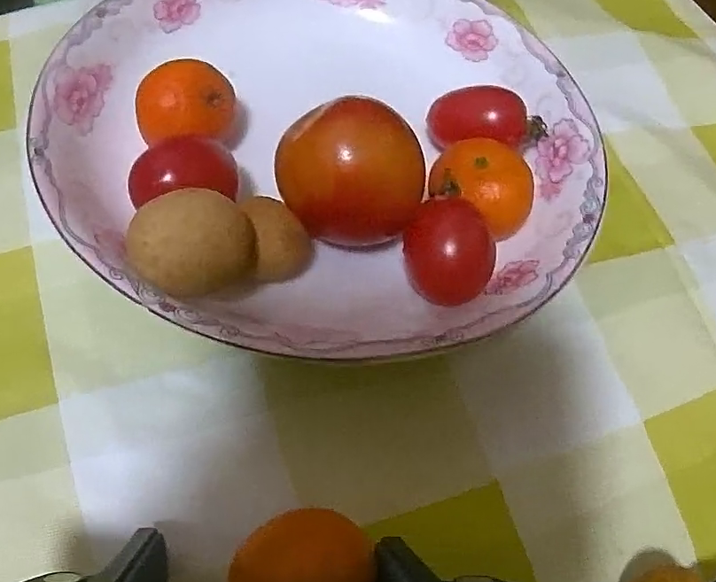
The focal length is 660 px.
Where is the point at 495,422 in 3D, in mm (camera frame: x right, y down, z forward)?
(42, 38, 192)

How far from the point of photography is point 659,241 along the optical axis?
0.793 ft

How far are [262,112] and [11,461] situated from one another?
145 mm

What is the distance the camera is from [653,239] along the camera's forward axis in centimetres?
24.1

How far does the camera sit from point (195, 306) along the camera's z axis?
0.164 m

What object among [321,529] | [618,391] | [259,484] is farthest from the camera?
[618,391]

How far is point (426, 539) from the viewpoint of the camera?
0.561 feet

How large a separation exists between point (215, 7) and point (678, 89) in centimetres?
21.7

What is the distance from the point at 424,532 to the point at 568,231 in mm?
98

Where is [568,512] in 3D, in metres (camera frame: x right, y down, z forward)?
(0.064, 0.063, 0.182)

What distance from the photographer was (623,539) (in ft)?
0.590

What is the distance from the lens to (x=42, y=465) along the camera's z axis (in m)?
0.161

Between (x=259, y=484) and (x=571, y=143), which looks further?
(x=571, y=143)

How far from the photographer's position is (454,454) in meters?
0.185

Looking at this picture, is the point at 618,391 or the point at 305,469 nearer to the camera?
the point at 305,469

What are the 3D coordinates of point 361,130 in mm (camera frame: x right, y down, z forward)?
(2, -44, 178)

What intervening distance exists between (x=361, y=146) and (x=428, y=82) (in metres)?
0.089

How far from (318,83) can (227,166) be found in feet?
0.251

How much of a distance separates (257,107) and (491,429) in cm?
13.7

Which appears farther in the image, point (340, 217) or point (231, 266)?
point (340, 217)

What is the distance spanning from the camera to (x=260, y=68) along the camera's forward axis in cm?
24.2

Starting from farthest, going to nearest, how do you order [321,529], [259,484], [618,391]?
1. [618,391]
2. [259,484]
3. [321,529]

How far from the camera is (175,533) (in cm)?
15.9
